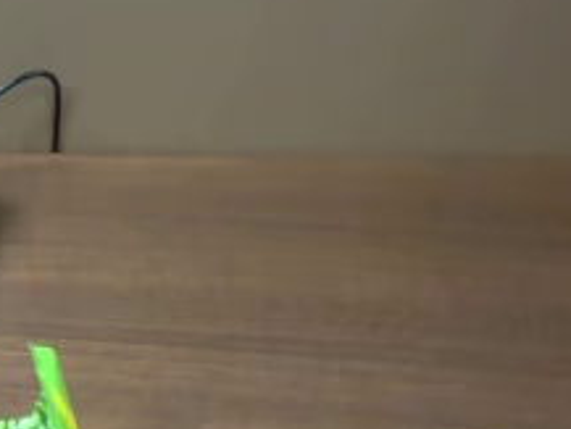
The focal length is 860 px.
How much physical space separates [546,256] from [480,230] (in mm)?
41

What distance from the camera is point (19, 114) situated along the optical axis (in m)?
0.61

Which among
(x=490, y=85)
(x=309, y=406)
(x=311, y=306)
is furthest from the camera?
(x=490, y=85)

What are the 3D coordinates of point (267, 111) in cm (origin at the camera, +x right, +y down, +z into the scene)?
(-1.6, -7.4, 62.2)

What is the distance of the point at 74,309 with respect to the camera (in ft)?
1.47

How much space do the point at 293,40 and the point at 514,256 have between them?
0.20 metres

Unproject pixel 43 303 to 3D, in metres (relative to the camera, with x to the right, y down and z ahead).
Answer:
(-0.131, 0.049, 0.451)

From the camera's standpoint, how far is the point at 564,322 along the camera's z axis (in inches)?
18.41

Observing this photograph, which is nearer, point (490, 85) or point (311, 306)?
point (311, 306)

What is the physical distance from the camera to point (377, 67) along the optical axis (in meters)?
0.61

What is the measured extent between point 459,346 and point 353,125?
0.752ft

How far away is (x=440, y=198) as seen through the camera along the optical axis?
1.914 feet

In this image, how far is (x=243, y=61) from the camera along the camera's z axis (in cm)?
60.2

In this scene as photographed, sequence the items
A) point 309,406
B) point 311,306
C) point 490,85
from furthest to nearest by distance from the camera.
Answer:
point 490,85 > point 311,306 > point 309,406

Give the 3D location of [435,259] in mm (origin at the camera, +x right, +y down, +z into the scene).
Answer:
(80, 25, 515)

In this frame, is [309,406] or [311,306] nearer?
[309,406]

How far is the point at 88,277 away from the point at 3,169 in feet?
0.56

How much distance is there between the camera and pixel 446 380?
41.9 cm

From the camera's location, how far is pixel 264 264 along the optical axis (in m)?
0.50

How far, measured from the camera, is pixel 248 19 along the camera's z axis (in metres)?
0.59

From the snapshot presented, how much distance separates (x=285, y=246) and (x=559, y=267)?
0.15 metres

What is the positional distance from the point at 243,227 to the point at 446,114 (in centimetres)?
18.2
